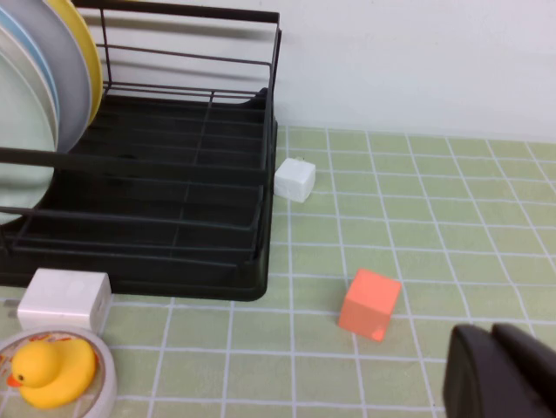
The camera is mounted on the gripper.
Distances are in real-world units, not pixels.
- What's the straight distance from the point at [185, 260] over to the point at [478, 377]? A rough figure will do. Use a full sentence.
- The real-world distance between the point at [185, 260] and the point at [478, 377] is approximately 0.35 metres.
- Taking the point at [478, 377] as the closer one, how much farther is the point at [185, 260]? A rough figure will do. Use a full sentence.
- In this image, the point at [185, 260] is behind the point at [478, 377] by roughly 0.33 metres.
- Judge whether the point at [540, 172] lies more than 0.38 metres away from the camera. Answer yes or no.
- yes
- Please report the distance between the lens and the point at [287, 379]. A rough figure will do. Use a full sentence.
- Measured from the camera, the point at [287, 379] is 0.38 metres away.
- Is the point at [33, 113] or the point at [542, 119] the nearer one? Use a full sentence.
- Measured from the camera, the closer of the point at [33, 113] and the point at [542, 119] is the point at [33, 113].
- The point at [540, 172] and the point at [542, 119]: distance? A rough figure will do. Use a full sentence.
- The distance from the point at [540, 172] to the point at [542, 119] is 0.09 metres.
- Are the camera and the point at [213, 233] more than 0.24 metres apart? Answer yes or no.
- yes
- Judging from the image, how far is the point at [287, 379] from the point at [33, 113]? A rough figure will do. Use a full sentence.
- The distance separating the point at [287, 379] and the point at [33, 113] is roughly 0.28 metres.
